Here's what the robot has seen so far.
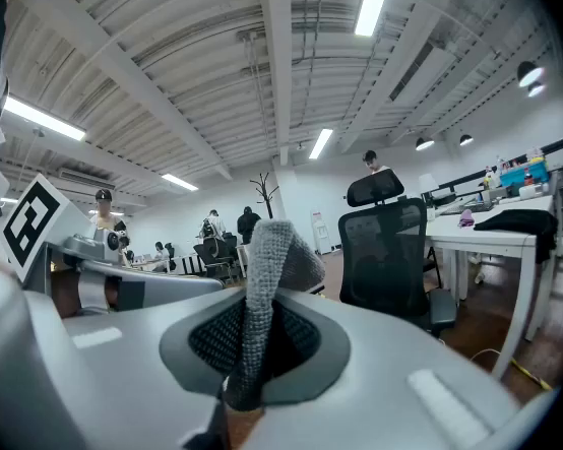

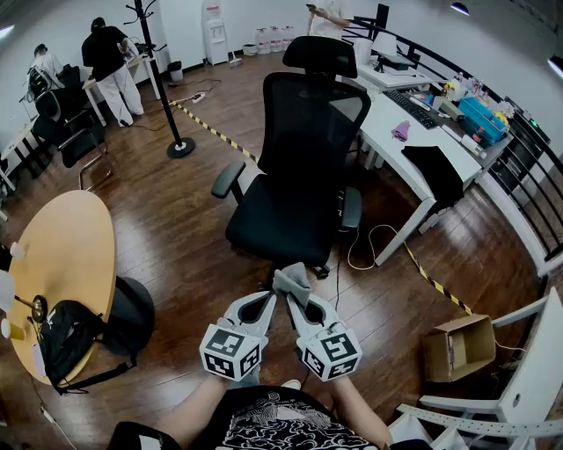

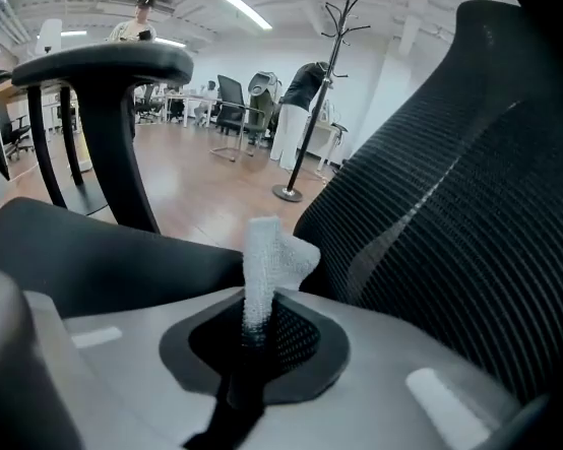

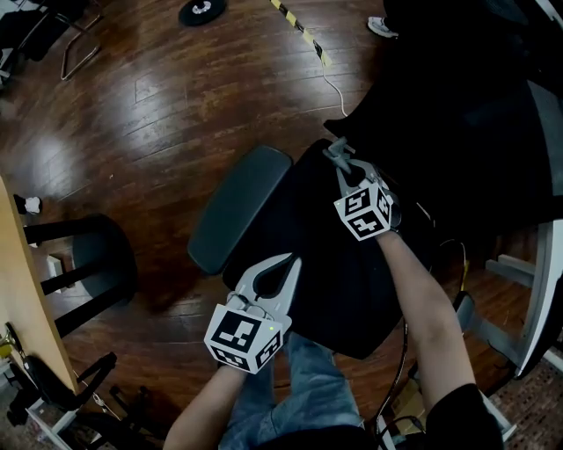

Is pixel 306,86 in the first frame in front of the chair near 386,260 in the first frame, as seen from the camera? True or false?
False.
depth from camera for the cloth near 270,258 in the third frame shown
0.09 meters.
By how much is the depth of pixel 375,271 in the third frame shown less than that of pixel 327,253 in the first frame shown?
3.91 meters.
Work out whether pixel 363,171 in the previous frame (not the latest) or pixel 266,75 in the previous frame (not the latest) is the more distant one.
Pixel 266,75 in the previous frame (not the latest).
